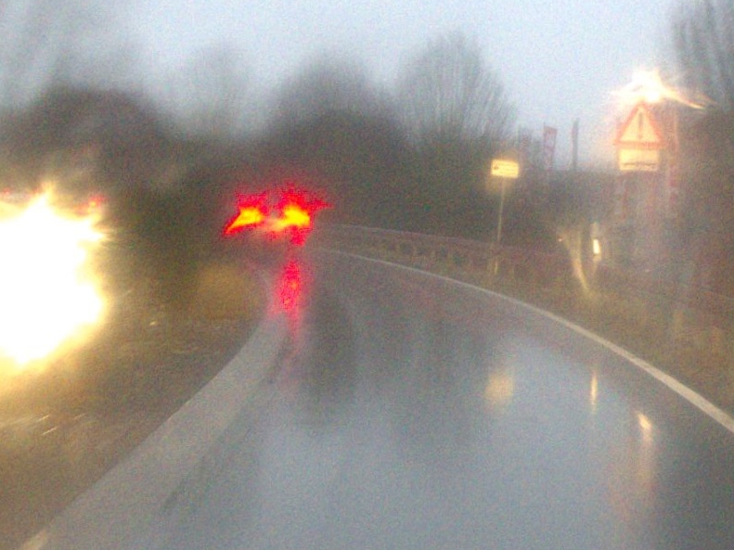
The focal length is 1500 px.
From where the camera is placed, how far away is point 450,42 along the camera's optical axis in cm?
4917

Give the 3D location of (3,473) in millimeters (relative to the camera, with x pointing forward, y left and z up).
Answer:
(7682, 1788, -933)

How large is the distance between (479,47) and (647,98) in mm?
28334

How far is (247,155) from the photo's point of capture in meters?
23.4

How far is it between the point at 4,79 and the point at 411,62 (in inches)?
1664

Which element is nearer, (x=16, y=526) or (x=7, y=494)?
(x=16, y=526)

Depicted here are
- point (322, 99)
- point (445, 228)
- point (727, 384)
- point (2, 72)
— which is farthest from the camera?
point (322, 99)

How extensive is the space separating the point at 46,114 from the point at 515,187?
2555cm

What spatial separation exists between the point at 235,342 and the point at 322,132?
43563 millimetres

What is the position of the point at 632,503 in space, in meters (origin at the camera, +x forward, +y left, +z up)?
(22.15, -3.95, -3.24)

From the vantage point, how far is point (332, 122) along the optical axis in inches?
2325

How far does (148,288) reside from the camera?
51.0 ft

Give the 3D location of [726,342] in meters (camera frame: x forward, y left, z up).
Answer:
(18.01, -4.37, -0.80)

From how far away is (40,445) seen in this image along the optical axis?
8.60 metres

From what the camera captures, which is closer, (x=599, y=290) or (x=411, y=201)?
(x=599, y=290)

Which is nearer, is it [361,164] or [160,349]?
[160,349]

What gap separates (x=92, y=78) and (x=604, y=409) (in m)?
14.8

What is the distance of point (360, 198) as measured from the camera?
2388 inches

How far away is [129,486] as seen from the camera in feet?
25.6

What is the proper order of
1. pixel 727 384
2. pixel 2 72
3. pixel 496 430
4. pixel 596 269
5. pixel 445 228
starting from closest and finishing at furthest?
pixel 2 72
pixel 727 384
pixel 596 269
pixel 496 430
pixel 445 228

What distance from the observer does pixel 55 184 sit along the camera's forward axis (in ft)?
25.4

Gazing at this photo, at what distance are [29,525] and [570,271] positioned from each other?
50.6ft

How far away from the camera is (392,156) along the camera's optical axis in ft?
162
